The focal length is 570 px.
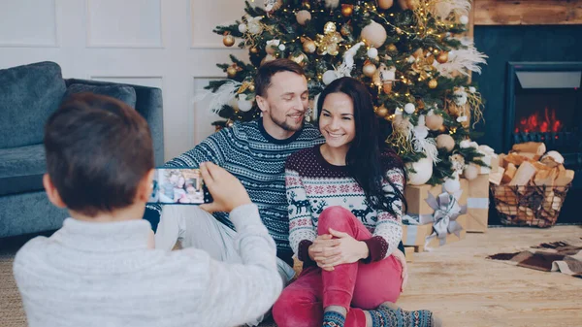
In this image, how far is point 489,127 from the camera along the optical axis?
324 centimetres

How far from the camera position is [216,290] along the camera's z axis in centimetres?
84

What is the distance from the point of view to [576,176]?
10.5 feet

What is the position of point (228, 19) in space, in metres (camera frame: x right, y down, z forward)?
(-0.37, -0.85, 3.36)

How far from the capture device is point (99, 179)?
77 cm

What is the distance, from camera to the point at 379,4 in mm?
2375

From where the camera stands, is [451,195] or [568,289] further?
[451,195]

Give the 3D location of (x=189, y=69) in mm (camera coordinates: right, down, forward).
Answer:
(-602, -559, 3377)

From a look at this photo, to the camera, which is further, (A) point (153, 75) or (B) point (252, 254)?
(A) point (153, 75)

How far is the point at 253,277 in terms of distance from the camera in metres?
0.89

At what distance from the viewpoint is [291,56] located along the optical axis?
228 centimetres

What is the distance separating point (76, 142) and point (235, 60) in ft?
6.14

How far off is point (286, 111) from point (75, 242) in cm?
115

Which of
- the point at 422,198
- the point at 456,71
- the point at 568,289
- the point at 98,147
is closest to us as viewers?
the point at 98,147

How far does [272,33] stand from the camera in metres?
2.41

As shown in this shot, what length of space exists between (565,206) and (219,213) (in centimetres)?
215

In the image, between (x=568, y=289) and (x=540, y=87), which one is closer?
(x=568, y=289)

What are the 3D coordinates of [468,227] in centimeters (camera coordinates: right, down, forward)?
(87, 32, 280)

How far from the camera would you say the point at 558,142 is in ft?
10.7

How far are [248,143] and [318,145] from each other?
24 cm

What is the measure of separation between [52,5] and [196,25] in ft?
2.66

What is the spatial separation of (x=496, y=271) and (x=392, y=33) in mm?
1065

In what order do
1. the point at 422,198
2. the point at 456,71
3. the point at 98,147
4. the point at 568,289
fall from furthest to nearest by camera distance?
the point at 456,71 > the point at 422,198 > the point at 568,289 > the point at 98,147
